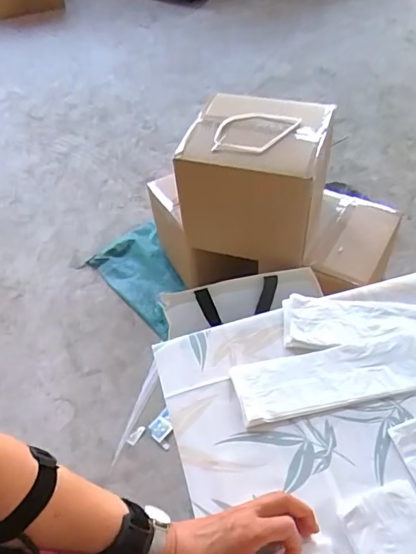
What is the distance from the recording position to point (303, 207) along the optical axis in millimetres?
993

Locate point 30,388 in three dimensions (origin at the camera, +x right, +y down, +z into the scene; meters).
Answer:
(-0.466, 0.294, 1.212)

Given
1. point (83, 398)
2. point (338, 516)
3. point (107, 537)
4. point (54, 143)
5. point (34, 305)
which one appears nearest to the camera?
point (107, 537)

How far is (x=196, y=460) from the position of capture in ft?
1.816

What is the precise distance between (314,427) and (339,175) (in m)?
1.379

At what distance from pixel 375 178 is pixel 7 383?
139.2cm

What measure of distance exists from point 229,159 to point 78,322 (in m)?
0.684

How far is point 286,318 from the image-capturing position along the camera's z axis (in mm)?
669

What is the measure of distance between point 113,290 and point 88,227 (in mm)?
347

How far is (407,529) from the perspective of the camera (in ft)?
1.597

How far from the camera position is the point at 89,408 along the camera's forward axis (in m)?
1.174

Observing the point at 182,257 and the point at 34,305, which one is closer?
the point at 182,257

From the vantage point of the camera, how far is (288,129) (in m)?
0.967

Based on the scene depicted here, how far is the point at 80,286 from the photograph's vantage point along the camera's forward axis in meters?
1.448

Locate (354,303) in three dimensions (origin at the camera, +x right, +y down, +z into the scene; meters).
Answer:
(0.215, 0.040, 0.684)

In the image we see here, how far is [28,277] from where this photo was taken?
1492mm

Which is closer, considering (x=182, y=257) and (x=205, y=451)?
(x=205, y=451)

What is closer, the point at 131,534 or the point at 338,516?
the point at 131,534

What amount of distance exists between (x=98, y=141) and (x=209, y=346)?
1.576m

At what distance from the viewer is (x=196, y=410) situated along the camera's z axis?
59.8 centimetres

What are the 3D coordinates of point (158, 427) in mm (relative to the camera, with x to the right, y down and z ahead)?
(-121, 369, 1126)

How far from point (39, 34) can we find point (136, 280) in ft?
5.413

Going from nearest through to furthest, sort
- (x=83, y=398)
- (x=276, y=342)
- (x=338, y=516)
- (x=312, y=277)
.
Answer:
1. (x=338, y=516)
2. (x=276, y=342)
3. (x=312, y=277)
4. (x=83, y=398)
